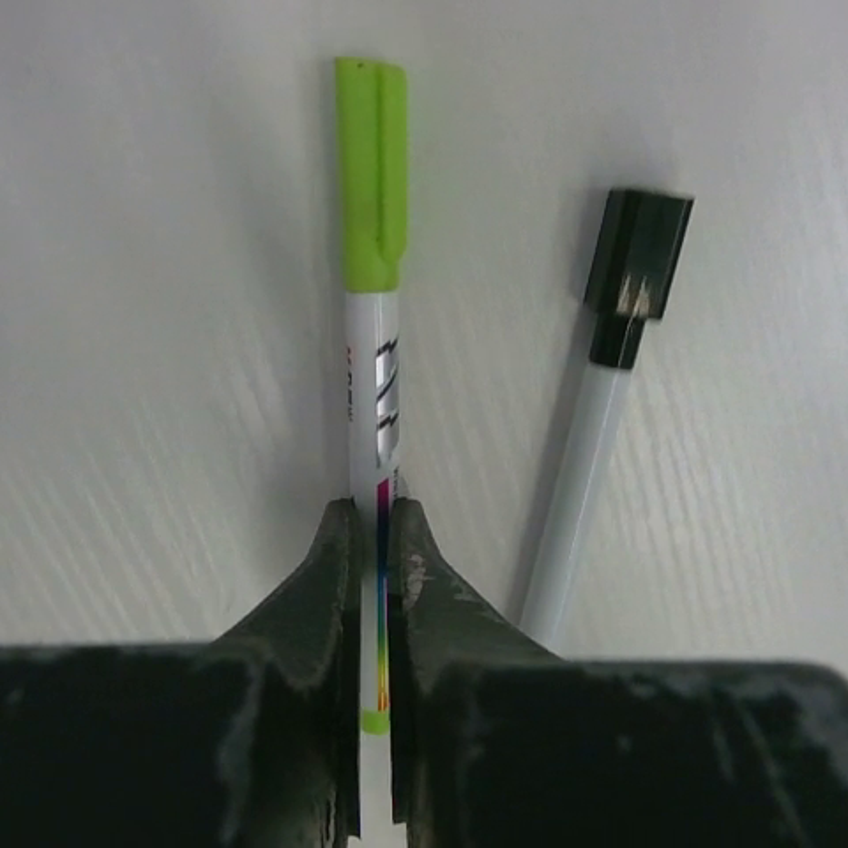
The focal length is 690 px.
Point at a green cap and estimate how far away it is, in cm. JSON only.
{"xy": [368, 87], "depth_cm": 11.7}
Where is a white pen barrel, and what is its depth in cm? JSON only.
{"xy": [599, 405], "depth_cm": 13.5}
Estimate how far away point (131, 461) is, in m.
0.15
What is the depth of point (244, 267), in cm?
13.5
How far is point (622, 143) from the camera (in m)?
0.13
